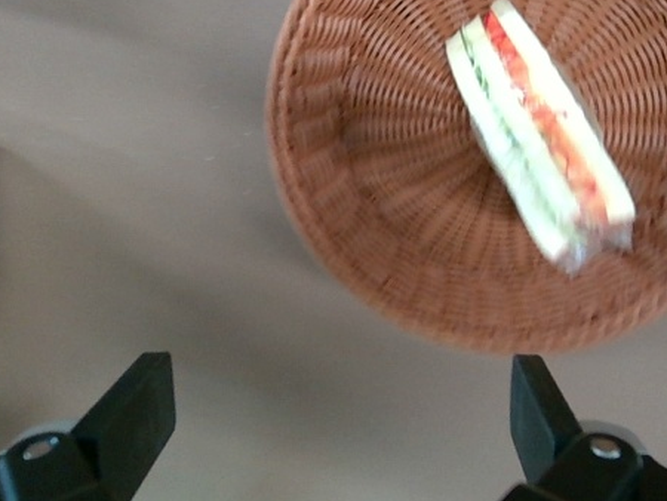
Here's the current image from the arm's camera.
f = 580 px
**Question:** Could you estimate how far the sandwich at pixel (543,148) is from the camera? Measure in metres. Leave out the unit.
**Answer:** 0.287

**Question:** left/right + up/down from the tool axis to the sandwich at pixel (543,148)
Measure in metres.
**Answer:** 0.090 to the right, 0.046 up

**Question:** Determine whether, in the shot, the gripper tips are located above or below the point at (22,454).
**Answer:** above

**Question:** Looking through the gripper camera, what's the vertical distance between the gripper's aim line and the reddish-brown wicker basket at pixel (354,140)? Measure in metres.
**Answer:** 0.039 up

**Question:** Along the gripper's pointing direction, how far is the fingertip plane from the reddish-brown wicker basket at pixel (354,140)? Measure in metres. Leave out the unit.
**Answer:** 0.239

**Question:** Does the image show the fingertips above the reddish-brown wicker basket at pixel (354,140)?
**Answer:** no

